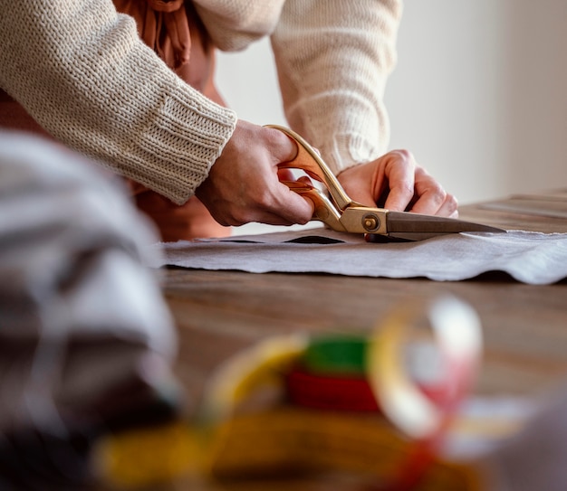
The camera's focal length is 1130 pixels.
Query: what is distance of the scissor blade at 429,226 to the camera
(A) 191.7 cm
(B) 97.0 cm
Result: (B)
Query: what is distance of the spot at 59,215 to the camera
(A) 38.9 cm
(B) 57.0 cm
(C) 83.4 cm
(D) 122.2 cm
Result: (B)
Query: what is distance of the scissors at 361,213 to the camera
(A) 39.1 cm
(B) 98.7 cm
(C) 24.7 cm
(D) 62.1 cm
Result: (B)
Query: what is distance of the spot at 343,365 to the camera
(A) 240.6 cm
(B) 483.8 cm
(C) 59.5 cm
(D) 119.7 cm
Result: (C)
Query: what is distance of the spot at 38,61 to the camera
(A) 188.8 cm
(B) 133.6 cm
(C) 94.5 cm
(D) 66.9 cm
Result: (C)
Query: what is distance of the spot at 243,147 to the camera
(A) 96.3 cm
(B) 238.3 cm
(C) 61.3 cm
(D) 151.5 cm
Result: (A)
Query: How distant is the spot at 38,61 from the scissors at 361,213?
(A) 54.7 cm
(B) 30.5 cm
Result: (B)
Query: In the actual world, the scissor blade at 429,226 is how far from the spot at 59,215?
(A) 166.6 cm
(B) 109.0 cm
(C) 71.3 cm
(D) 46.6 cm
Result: (D)
